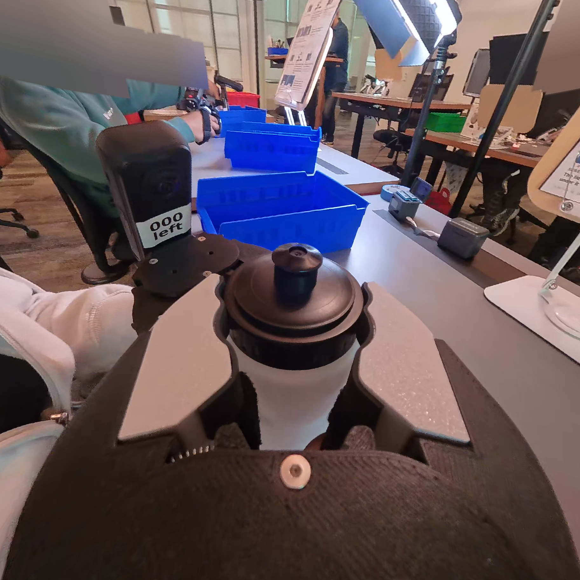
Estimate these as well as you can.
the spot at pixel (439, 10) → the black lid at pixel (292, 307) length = 90cm
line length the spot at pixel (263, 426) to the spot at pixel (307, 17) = 134cm
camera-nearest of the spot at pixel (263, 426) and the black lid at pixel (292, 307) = the black lid at pixel (292, 307)
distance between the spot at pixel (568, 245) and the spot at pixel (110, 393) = 235cm
